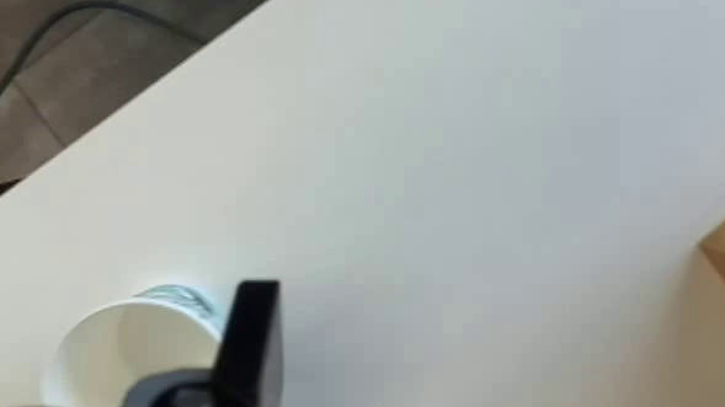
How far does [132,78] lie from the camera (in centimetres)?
133.2

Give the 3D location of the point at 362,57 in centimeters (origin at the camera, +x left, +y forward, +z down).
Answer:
(0.0, 50.7, -8.2)

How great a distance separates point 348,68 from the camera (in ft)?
1.663

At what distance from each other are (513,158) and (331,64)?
0.117 m

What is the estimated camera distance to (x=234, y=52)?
1.646 ft

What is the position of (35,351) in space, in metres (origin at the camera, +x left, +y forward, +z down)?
(0.187, 0.510, 0.084)

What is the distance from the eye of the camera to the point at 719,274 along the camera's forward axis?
21.13 inches

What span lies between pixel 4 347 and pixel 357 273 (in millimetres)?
205

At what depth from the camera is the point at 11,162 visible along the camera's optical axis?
133.4 cm

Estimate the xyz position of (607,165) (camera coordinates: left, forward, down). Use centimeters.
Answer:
(-14.1, 52.4, -2.2)

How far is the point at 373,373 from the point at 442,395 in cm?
4.3

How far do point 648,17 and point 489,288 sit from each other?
178 millimetres

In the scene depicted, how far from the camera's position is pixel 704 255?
0.534 meters

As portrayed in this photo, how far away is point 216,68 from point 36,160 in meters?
0.927

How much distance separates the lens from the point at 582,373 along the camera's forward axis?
1.762 ft

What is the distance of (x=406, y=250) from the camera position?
1.709 ft

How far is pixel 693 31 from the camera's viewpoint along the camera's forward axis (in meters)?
0.519

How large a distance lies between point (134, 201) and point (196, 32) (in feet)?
2.854
